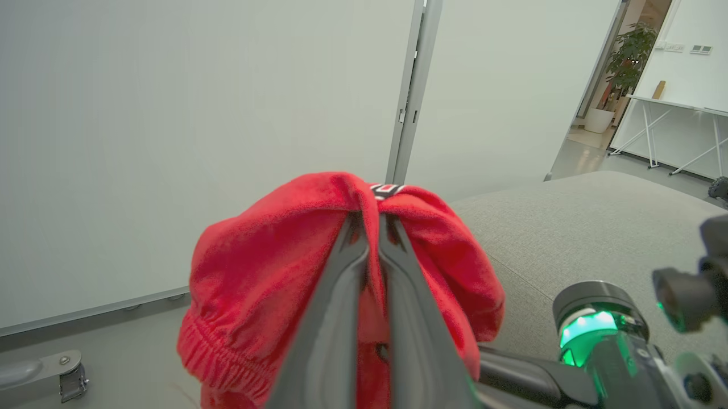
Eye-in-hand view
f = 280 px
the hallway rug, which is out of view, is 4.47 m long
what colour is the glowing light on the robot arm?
green

What's the camera's distance to the surface at (220,215)?
0.607 m

So how far away from us is the surface at (565,393) in this picture?
0.101 m

does the white trestle table seen at (669,107) sit closer to the lens than the surface at (227,163) does
No

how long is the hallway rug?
the hallway rug is 4.47 m long.

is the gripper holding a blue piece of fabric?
no, the fabric it's holding is red.

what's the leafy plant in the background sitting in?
it's in a white pot on the floor.

depth of the surface at (589,386)
0.104 m

